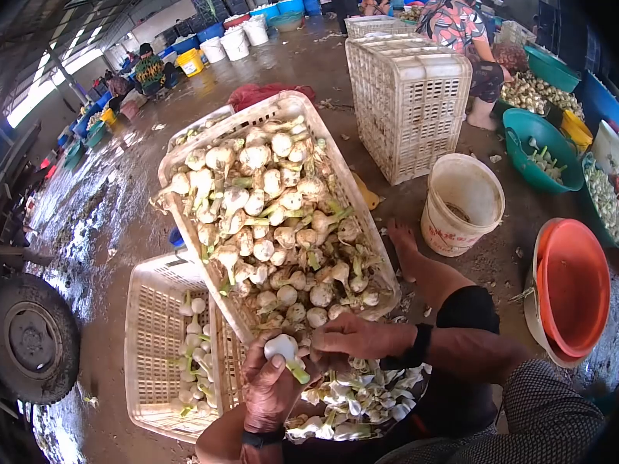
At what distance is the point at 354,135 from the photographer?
3.729 ft

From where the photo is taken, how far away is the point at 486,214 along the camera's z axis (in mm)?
661

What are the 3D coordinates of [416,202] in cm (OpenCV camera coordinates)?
(43.1, -11.8, 88.0)

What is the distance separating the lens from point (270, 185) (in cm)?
45.6

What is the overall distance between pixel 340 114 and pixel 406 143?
716 mm

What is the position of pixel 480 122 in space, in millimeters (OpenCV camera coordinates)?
(989, -628, 987)

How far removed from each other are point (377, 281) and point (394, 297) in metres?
0.07

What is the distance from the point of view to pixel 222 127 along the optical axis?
1.432ft

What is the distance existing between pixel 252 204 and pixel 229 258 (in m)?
0.11

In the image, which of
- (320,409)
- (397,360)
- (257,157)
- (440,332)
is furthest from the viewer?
(320,409)

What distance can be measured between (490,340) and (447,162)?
0.60 m

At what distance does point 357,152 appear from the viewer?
3.531 ft

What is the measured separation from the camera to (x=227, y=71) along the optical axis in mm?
2645

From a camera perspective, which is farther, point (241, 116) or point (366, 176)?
point (366, 176)

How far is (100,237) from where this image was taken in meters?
1.27

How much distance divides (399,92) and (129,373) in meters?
1.12

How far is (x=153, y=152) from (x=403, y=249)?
1.98 m

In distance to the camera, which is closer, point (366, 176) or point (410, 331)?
point (410, 331)

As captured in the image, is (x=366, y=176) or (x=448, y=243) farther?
(x=366, y=176)

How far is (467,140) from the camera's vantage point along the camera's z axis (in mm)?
1008

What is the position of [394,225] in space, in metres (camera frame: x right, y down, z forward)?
(0.306, -0.026, 0.812)

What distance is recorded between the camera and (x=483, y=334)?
0.814ft

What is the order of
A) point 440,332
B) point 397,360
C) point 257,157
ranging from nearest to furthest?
point 440,332, point 397,360, point 257,157
